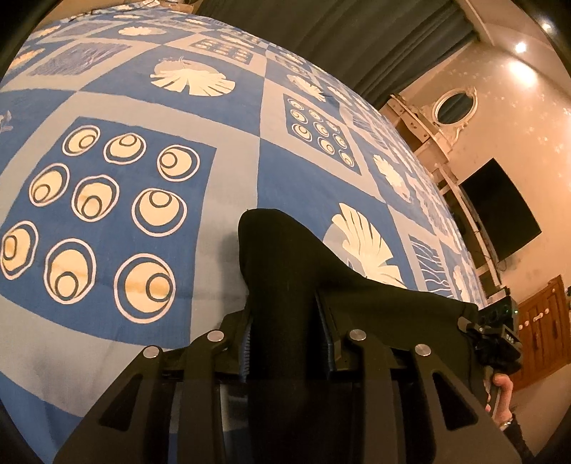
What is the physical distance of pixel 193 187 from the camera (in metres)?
0.138

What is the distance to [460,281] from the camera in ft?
1.361

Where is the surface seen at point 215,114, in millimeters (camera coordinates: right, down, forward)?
(-75, -132, 197)

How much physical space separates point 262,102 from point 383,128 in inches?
30.32

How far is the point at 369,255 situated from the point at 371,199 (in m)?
0.114

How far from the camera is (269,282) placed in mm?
105

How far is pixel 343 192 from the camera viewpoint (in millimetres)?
254

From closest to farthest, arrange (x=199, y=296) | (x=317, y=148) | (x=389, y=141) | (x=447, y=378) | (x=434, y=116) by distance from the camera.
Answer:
(x=447, y=378) < (x=199, y=296) < (x=317, y=148) < (x=389, y=141) < (x=434, y=116)

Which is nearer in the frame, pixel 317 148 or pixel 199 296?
pixel 199 296

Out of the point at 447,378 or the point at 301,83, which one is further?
the point at 301,83

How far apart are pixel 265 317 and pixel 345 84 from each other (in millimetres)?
3019

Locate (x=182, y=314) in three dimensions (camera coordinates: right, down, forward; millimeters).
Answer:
(-52, 38, 96)

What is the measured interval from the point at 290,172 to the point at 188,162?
100 millimetres

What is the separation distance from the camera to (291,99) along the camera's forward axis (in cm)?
34.5

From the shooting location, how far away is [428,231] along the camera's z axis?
0.400 metres

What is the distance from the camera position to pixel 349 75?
2.103 m

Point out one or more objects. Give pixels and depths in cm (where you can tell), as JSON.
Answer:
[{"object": "wooden cabinet", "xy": [542, 321]}, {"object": "black pants", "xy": [286, 264], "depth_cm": 11.2}, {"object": "blue patterned bedspread", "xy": [228, 143], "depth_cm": 18.3}, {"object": "oval mirror", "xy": [453, 107]}, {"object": "wall television", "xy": [500, 207]}, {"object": "dark curtain", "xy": [339, 39]}]

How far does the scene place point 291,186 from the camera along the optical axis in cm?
19.9
